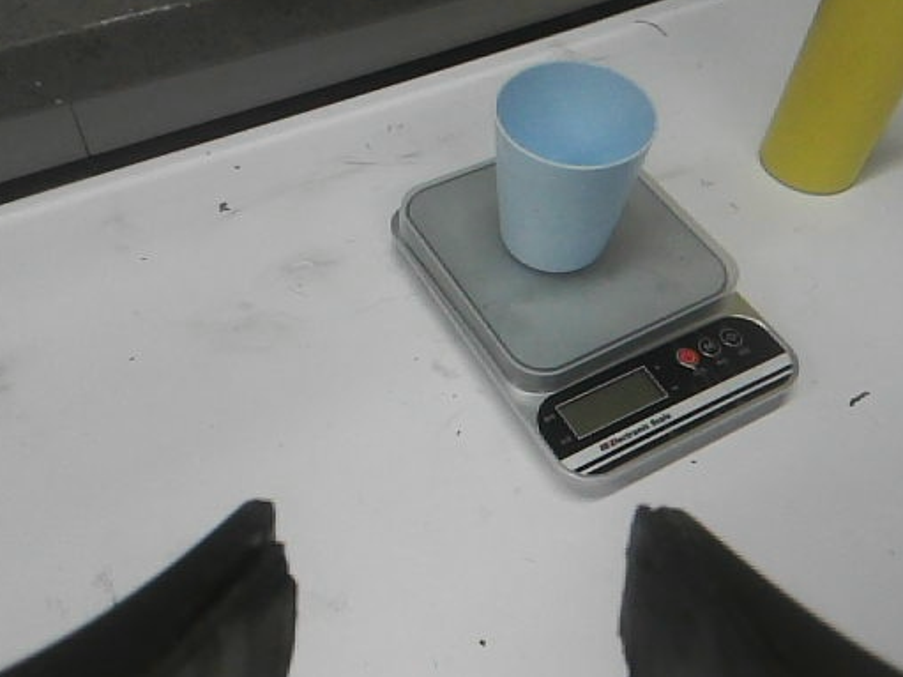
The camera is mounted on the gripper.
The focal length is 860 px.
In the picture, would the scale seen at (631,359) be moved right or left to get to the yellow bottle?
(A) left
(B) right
B
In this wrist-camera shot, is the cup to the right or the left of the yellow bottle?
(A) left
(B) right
A
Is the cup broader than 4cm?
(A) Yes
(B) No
A
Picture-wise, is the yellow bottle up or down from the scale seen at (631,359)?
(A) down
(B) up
B
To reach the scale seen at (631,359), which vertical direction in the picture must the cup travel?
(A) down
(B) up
A
